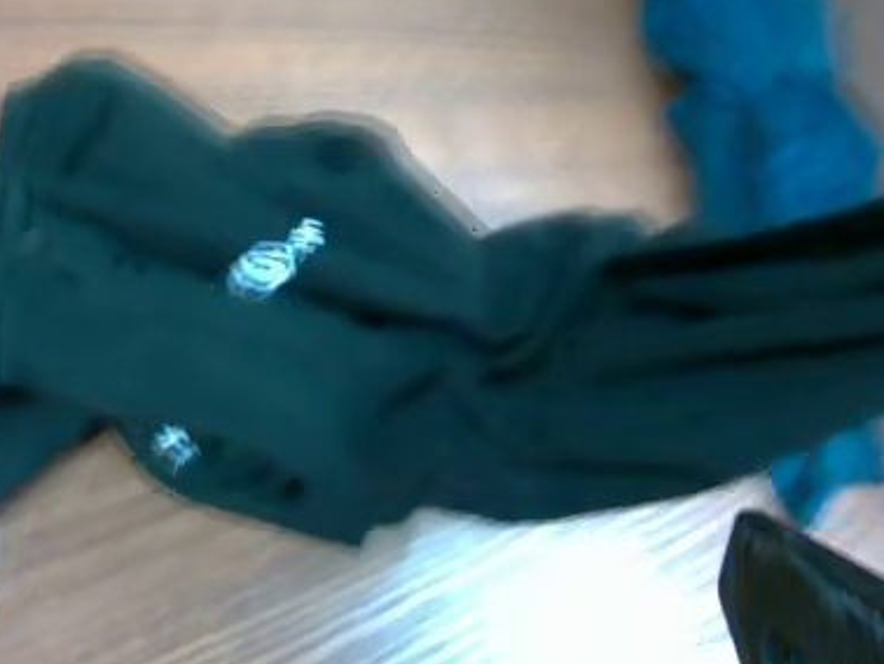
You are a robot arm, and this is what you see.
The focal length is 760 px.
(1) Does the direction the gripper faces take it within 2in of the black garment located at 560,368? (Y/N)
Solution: N.
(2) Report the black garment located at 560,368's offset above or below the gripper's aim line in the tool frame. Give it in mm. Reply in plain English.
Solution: The up/down offset of the black garment located at 560,368 from the tool axis, in the end effector's frame, is 120mm down.
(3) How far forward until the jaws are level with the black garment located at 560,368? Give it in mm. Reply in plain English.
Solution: The approach-axis offset between the TCP and the black garment located at 560,368 is 228mm.
